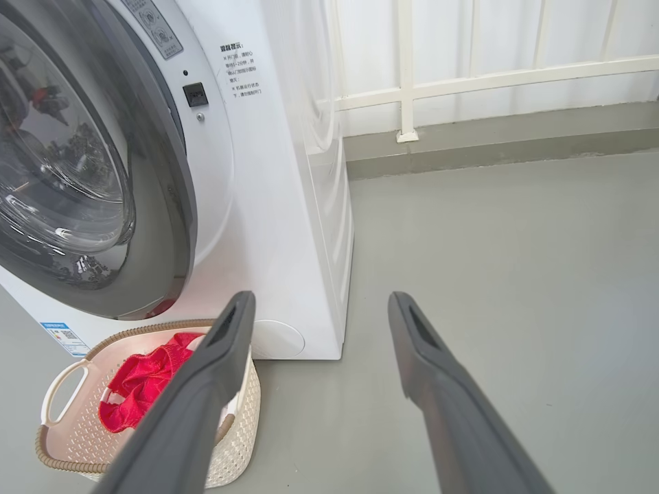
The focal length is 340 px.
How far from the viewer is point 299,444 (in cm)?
49.4

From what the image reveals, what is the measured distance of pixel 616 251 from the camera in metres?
0.694

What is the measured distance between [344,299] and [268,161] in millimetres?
365

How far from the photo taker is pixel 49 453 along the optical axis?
0.414 meters

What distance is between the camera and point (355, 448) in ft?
1.572

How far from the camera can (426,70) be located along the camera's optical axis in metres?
1.098

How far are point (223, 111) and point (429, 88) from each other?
3.032 feet

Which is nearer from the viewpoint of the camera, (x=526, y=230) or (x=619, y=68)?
(x=526, y=230)

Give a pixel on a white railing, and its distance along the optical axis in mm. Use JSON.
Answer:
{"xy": [490, 80], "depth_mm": 1073}

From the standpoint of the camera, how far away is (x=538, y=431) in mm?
462

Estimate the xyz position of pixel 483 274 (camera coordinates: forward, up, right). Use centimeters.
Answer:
(71.3, -5.6, 31.7)

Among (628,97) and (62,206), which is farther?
(628,97)

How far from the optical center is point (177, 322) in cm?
55.1

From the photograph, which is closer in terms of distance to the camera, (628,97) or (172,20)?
(172,20)

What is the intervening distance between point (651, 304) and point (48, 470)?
1.055 m

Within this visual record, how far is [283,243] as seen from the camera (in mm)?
435

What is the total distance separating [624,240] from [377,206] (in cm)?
56.0

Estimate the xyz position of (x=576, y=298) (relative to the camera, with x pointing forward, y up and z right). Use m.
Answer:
(0.623, -0.092, 0.445)
